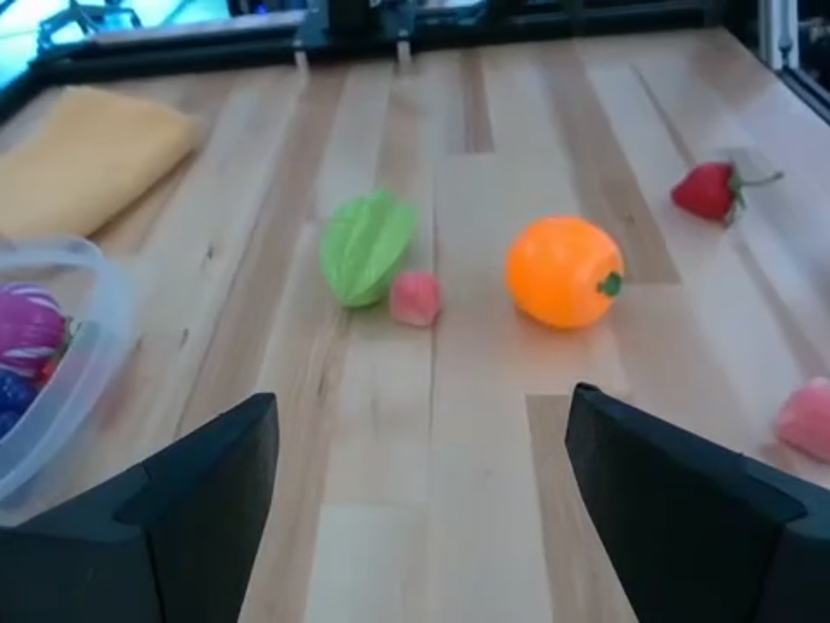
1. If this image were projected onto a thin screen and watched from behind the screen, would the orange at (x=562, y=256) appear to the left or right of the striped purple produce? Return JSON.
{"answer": "left"}
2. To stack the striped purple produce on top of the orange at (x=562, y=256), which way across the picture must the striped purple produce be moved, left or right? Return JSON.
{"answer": "right"}
